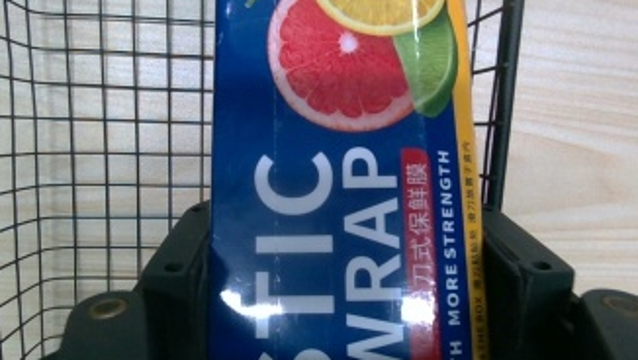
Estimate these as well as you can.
Q1. From this vantage point, how far off is the table seen at (617, 114)?
A1. Roughly 19.4 cm.

Q2. What distance is the plastic wrap box seen at (343, 210) from the camera at?
A2. Roughly 7.2 cm.

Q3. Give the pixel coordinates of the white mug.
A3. There isn't a white mug in this view.

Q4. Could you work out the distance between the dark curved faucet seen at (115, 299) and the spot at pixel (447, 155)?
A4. I'd need a view that shows the dark curved faucet, and this one doesn't.

Q5. Estimate the distance from the camera to the spot at pixel (410, 335).
A5. Roughly 7.0 cm.

Q6. What's the distance from my viewpoint to the spot at pixel (325, 296)?
A6. Roughly 7.0 cm.

